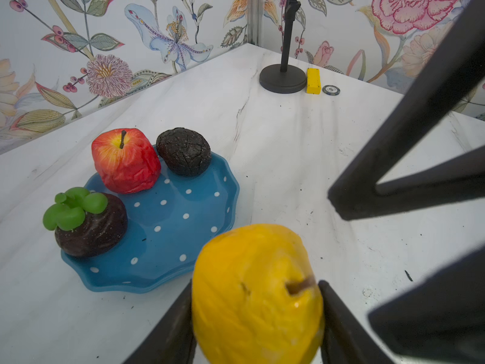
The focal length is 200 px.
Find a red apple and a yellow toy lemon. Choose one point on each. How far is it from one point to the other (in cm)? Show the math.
Red apple: pixel (125, 161), depth ~ 22.2 cm
Yellow toy lemon: pixel (255, 292), depth ~ 6.5 cm
Difference across the image ~ 15.3 cm
Depth difference = 22.2 - 6.5 = 15.7 cm
Distance = sqrt(difference across the image**2 + depth difference**2) = sqrt(15.3**2 + 15.7**2) = 21.9 cm
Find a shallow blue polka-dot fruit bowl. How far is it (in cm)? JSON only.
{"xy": [172, 221], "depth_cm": 24.4}
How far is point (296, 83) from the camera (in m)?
0.46
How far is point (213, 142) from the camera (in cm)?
35.0
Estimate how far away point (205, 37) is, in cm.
56.1
